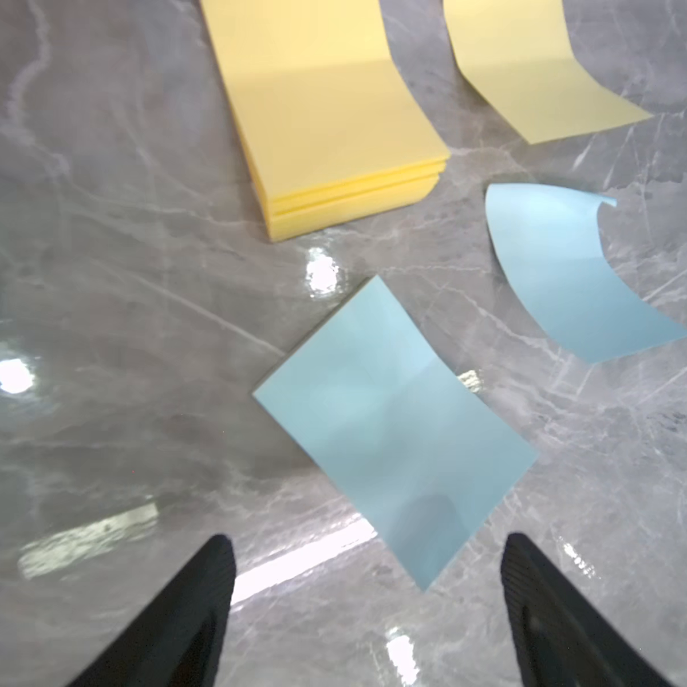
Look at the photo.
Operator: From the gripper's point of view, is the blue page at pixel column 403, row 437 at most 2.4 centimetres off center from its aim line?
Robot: yes
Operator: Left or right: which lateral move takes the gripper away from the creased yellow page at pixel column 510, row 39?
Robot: left
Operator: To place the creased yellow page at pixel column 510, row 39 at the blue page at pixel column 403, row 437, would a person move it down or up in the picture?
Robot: down
